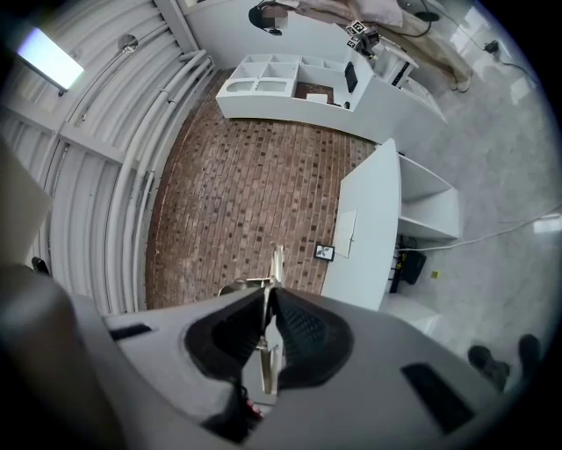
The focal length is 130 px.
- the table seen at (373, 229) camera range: 0.521 metres.
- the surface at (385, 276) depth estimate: 0.387 metres.
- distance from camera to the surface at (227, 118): 1.133 metres.
